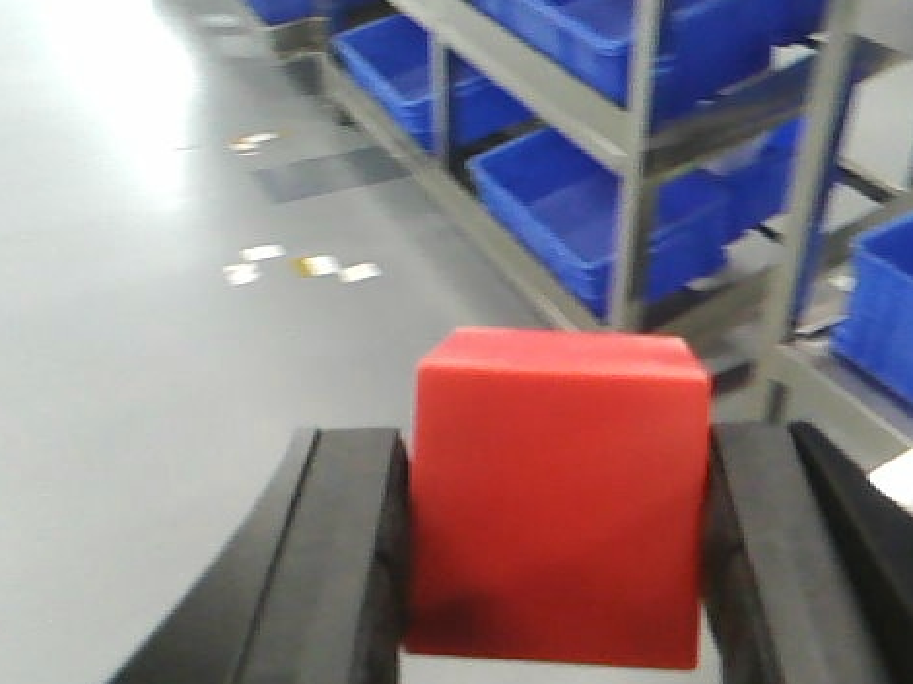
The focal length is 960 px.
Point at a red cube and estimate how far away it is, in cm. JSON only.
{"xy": [560, 445], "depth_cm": 10.8}
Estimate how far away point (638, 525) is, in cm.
11.0
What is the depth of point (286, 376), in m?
1.681
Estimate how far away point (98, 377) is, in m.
1.653
